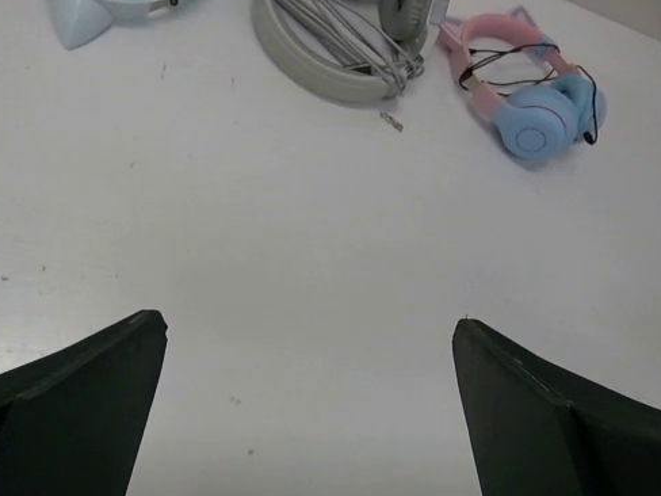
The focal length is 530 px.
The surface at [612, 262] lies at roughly 26 in from the camera.
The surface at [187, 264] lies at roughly 17 in from the camera.
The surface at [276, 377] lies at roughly 17 in from the camera.
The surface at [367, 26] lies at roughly 24 in from the camera.
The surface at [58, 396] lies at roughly 4 in from the camera.
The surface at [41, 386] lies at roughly 4 in from the camera.
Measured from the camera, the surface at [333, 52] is 22 in away.
